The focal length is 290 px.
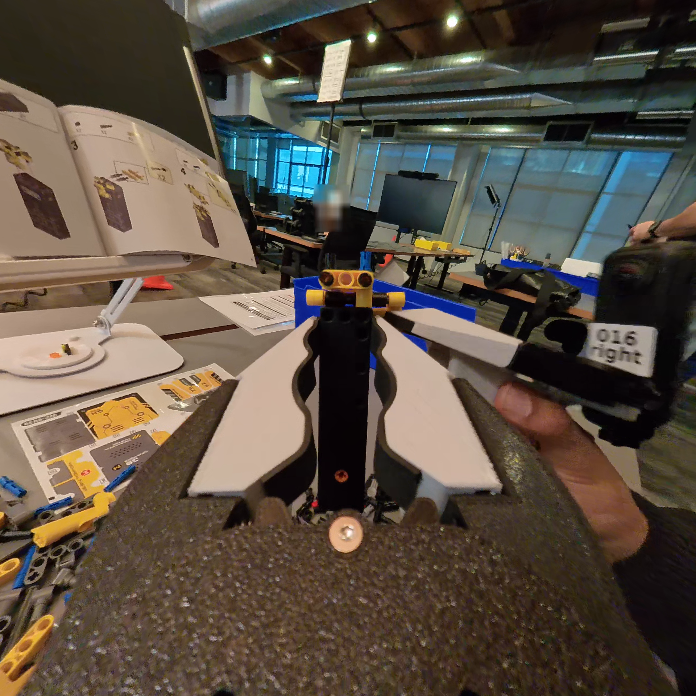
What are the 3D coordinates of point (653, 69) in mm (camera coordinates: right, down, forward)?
(3142, -2870, 3008)

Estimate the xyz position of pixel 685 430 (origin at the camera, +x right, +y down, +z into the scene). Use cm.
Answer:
(242.2, 58.9, 209.5)

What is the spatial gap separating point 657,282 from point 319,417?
206 mm

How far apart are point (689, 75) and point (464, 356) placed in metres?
5.539

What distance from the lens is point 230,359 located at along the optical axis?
42.5 centimetres

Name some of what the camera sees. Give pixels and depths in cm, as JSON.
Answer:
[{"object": "tall black block", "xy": [343, 406], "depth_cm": 13.5}]

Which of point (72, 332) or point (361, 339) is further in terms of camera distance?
point (72, 332)

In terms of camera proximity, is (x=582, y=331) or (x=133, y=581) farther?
(x=582, y=331)

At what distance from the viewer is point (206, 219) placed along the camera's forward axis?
0.333m

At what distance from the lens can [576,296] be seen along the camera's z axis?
138.2 centimetres

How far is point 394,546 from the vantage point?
0.050 metres

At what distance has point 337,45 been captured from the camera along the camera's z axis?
1.906 metres

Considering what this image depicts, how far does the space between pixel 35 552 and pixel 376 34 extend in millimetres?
5596

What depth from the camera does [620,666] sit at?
0.135 feet

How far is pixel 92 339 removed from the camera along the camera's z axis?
0.387m

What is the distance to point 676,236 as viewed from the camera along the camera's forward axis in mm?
1085

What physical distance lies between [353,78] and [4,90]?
5.981m

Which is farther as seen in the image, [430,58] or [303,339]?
[430,58]
